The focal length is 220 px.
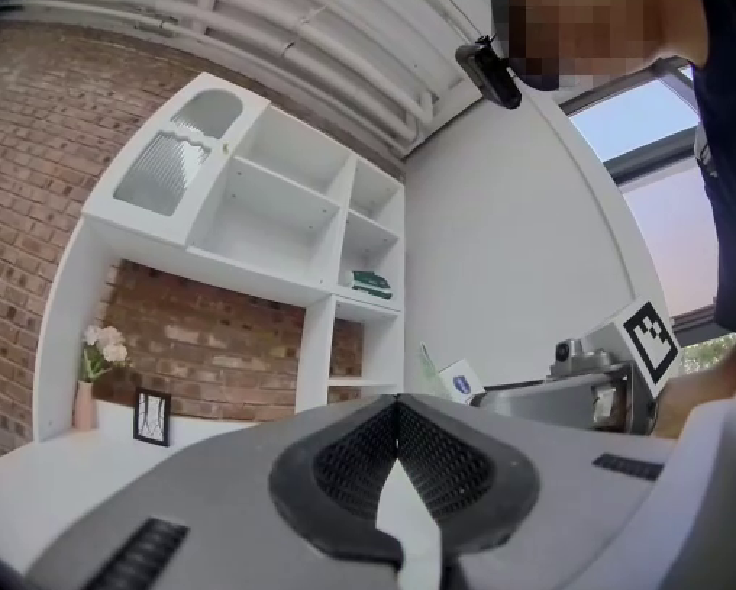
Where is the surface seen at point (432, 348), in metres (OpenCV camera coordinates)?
(0.319, 0.274, 1.052)

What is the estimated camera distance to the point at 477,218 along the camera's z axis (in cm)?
99.7

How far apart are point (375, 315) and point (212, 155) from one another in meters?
0.75

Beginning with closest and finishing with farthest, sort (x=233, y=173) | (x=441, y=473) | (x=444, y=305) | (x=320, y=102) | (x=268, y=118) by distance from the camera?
(x=441, y=473)
(x=233, y=173)
(x=268, y=118)
(x=444, y=305)
(x=320, y=102)

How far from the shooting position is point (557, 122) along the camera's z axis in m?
0.67

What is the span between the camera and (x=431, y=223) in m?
1.27

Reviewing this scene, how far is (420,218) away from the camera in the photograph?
1.36m

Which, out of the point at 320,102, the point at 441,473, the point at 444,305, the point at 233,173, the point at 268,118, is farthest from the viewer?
the point at 320,102

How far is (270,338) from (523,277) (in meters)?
1.04

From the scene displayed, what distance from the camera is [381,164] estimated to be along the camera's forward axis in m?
1.52

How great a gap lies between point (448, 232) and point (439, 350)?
25.41 inches

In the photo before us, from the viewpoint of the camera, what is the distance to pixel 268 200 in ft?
2.46

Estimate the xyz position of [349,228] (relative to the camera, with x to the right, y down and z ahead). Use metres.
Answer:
(-0.078, -0.276, 0.885)

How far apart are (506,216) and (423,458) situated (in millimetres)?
1093

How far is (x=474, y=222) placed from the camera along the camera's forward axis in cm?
100.7

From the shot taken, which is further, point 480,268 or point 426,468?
point 480,268

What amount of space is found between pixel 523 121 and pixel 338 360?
1631 millimetres

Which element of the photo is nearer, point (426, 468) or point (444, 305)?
point (426, 468)

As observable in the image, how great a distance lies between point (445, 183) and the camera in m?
1.24

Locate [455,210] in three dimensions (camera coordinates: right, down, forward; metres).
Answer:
(0.495, -0.483, 1.130)

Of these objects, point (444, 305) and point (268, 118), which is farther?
point (444, 305)

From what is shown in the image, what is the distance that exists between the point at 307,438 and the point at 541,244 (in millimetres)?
1000

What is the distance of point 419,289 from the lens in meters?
1.22
